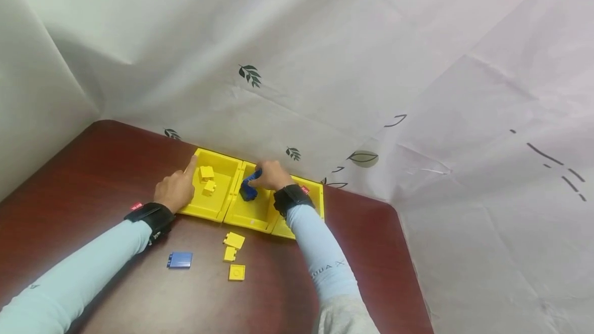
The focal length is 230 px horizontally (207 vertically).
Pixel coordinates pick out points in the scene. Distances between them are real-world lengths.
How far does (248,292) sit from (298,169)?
1.332 feet

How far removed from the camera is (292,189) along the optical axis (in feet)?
1.513

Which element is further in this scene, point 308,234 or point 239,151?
point 239,151

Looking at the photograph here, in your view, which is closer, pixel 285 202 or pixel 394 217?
pixel 285 202

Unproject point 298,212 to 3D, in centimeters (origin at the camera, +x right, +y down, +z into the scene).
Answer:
(0.3, 9.6, 43.7)

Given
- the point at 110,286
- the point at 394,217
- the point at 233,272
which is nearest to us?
the point at 110,286

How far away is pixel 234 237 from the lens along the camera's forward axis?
0.531m

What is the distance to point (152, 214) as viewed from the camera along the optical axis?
0.396 meters

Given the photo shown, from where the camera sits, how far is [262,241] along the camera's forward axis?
1.861 ft

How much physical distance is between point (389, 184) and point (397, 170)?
71mm

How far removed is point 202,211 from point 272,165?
0.632ft

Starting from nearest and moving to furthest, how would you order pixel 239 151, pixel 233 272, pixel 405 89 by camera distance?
pixel 233 272
pixel 405 89
pixel 239 151

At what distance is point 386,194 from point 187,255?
66.4cm

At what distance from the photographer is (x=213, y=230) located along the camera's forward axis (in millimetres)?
535

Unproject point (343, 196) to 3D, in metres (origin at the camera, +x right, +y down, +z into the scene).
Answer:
(0.157, 0.112, 0.805)

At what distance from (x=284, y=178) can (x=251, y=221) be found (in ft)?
0.501

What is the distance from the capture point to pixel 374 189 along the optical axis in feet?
2.687

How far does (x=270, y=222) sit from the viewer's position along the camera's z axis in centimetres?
56.2

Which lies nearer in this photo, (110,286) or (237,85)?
(110,286)

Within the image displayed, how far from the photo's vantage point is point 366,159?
698 millimetres

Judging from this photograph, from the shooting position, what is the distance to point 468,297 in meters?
0.564

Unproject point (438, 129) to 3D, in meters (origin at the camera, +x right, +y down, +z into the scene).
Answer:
(0.363, -0.106, 0.621)

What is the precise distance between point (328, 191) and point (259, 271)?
38.3 centimetres
